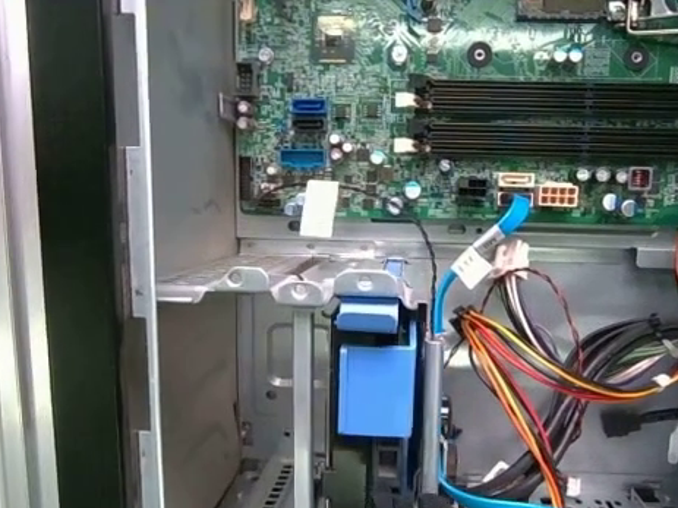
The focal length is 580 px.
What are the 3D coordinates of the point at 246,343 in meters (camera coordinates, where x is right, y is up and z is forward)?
(-0.052, -0.051, 0.328)

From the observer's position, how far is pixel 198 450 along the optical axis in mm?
254

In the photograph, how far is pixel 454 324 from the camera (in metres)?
0.285

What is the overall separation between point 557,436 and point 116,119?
8.52 inches

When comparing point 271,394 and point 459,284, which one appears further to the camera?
point 271,394

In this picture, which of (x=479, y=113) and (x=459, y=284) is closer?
(x=479, y=113)

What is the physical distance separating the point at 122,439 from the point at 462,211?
198mm

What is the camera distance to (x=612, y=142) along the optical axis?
0.914ft

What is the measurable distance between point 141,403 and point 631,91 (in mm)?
258

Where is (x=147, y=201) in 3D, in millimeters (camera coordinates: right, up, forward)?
(-50, 14, 156)

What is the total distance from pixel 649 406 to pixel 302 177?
8.89 inches

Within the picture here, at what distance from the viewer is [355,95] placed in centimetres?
29.6

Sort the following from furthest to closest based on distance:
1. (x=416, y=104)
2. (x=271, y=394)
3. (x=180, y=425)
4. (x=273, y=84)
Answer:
(x=271, y=394) → (x=273, y=84) → (x=416, y=104) → (x=180, y=425)

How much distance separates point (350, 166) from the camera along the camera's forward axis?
299 millimetres

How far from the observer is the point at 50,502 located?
357mm

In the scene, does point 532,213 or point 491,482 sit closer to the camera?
point 491,482

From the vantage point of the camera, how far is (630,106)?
0.905ft

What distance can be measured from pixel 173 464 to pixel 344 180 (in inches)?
6.13

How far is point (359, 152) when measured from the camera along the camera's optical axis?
0.297 metres

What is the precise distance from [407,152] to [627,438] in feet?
0.662

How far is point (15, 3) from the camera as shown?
1.086ft

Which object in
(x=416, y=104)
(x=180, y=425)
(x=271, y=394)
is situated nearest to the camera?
(x=180, y=425)

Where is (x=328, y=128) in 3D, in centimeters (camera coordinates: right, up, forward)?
(-0.5, 6.3, 29.9)
